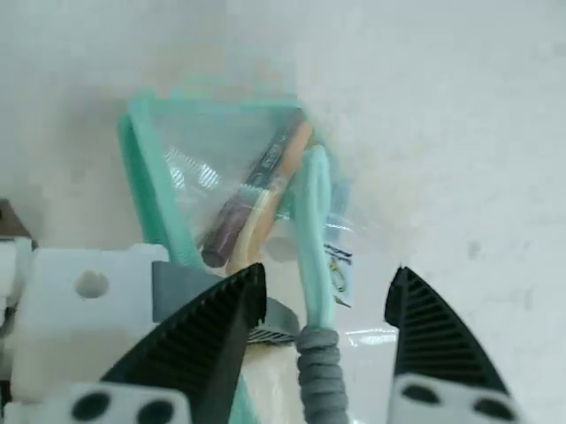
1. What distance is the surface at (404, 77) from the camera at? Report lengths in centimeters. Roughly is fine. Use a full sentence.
The surface at (404, 77) lies at roughly 31 cm from the camera.
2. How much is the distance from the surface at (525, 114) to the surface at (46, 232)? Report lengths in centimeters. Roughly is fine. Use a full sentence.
A straight line from the surface at (525, 114) to the surface at (46, 232) would be 37 cm long.
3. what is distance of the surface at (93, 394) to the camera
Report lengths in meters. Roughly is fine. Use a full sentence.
Looking through the camera, the surface at (93, 394) is about 0.07 m away.
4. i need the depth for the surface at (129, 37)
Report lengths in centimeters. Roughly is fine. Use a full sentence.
The surface at (129, 37) lies at roughly 29 cm from the camera.
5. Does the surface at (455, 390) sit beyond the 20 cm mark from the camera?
No
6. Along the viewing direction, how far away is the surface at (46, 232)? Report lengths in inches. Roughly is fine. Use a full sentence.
From the viewpoint of this photo, the surface at (46, 232) is 11 in away.
